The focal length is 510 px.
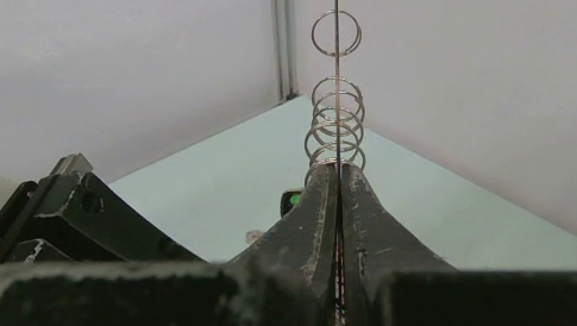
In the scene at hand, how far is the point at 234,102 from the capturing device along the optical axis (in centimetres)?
100.1

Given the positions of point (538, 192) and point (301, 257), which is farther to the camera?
point (538, 192)

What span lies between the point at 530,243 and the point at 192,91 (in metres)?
0.606

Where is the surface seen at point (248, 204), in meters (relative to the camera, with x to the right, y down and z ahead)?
(-0.056, 0.058, 0.760)

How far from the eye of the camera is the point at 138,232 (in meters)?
0.189

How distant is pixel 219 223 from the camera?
2.405ft

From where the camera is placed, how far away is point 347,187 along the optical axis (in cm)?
12.1

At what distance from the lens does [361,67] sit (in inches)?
34.01

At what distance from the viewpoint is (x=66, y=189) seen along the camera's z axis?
0.178 m

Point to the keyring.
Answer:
[315, 43]

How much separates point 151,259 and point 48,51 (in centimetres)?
65.2

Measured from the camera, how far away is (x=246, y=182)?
80.2 cm

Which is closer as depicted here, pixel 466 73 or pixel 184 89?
pixel 466 73

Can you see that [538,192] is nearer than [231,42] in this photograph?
Yes

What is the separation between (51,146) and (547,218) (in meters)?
0.737

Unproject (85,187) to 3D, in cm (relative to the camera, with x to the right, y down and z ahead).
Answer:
(-6.7, 0.8, 18.0)

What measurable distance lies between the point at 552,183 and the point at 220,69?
1.935ft

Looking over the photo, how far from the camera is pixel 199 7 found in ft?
2.812
